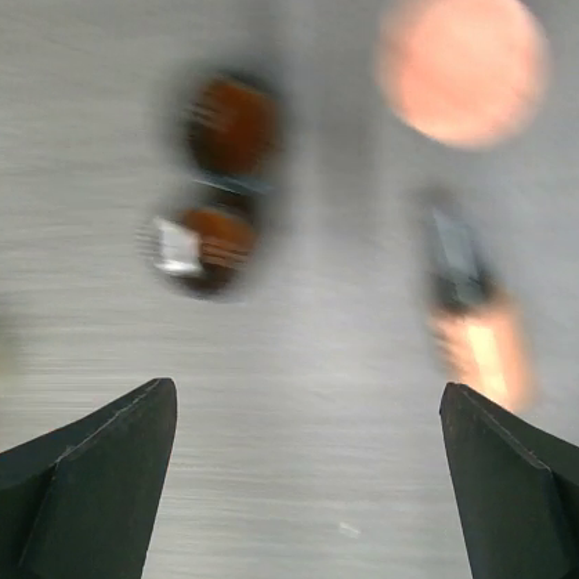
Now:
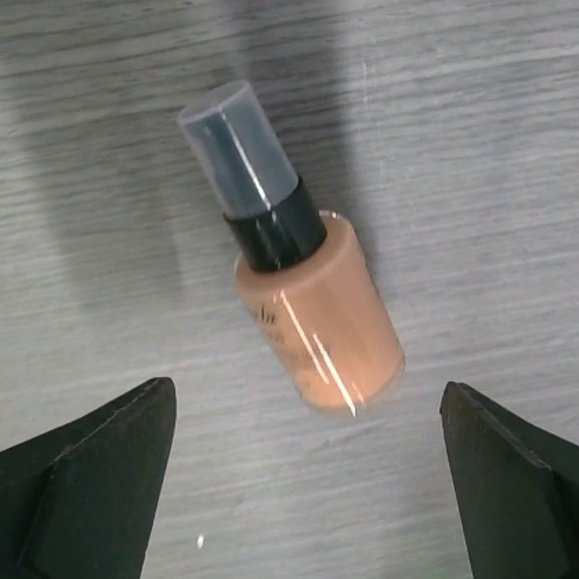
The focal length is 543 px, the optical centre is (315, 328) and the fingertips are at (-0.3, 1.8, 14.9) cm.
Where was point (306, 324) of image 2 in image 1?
[467, 347]
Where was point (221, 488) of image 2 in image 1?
[379, 481]
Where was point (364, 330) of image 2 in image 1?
[505, 365]
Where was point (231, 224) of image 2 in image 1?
[435, 280]
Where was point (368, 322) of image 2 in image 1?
[507, 358]
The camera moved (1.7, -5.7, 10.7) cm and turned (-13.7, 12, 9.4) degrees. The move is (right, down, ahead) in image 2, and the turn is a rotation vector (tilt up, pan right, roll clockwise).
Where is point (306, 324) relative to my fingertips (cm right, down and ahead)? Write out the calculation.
In image 1: (467, 347)
Lens distortion: small
Corrected for the turn = (467, 347) rotated by (13.7, -12, -9.4) degrees = (342, 202)
Parallax in y = 202 − 324 = -122 px
Pixels from centre = 202 − 328 = -126 px
Depth = (focal length × move down − pixels from centre × move ahead) ÷ parallax = (543 × (-5.7) − (-126) × 10.7) ÷ (-122) = (-3095.1 − (-1348.2)) ÷ (-122) = -1746.9 ÷ (-122) = 14.3 cm
Right of the camera = (x − centre x) × depth ÷ focal length = (306 − 315) × 14.3 ÷ 543 = -0.2 cm
Down from the camera = (y − centre y) × depth ÷ focal length = (324 − 328) × 14.3 ÷ 543 = -0.1 cm
Offset = (right, down, depth) − fingertips = (-0.2, -0.1, 14.3) − (-0.3, 1.8, 14.9) = (0.1, -1.9, -0.6) cm
Between the fingers? maybe
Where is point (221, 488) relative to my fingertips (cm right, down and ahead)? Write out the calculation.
In image 1: (379, 481)
Lens distortion: small
Corrected for the turn = (379, 481) rotated by (13.7, -12, -9.4) degrees = (277, 344)
Parallax in y = 344 − 488 = -144 px
Pixels from centre = 344 − 328 = 16 px
Depth = (focal length × move down − pixels from centre × move ahead) ÷ parallax = (543 × (-5.7) − 16 × 10.7) ÷ (-144) = (-3095.1 − 171.2) ÷ (-144) = -3266.3 ÷ (-144) = 22.7 cm
Right of the camera = (x − centre x) × depth ÷ focal length = (221 − 315) × 22.7 ÷ 543 = -3.9 cm
Down from the camera = (y − centre y) × depth ÷ focal length = (488 − 328) × 22.7 ÷ 543 = 6.7 cm
Offset = (right, down, depth) − fingertips = (-3.9, 6.7, 22.7) − (-0.3, 1.8, 14.9) = (-3.6, 4.9, 7.8) cm
Between the fingers? no
